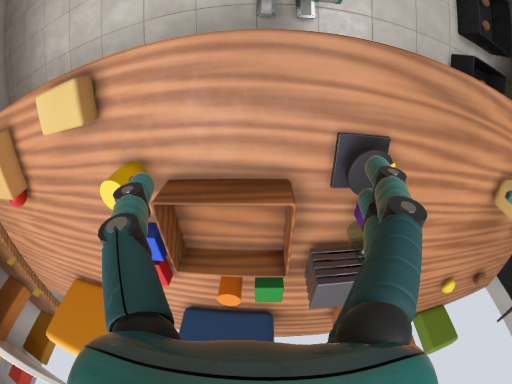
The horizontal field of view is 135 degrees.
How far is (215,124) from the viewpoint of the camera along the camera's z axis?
37.6 cm

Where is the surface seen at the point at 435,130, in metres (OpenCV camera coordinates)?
(0.397, -0.136, 0.352)

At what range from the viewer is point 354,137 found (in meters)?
0.366

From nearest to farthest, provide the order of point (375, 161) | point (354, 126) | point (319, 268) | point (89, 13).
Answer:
point (375, 161) → point (354, 126) → point (319, 268) → point (89, 13)

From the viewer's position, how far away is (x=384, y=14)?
0.778 meters

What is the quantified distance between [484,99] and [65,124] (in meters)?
0.965

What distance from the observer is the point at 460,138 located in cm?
35.1

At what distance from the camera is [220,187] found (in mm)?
399

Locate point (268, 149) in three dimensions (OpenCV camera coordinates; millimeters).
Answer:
(23, -79, 398)

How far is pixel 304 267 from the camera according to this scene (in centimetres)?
56.8

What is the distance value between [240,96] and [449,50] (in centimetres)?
158.0

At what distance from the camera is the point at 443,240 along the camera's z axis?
523mm

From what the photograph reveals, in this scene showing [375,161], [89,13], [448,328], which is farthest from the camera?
[89,13]

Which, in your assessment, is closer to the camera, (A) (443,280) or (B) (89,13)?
(A) (443,280)

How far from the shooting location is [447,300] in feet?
2.566

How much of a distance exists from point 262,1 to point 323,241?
1.108m

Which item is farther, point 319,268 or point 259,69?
point 319,268

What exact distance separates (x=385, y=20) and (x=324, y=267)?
4.332ft

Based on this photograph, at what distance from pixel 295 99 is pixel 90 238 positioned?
0.715m

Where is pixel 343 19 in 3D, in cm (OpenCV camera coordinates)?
(46.6, -91.9, 83.5)

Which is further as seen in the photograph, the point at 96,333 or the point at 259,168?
the point at 96,333

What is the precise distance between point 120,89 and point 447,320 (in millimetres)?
1599

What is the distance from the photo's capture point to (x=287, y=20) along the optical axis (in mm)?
867
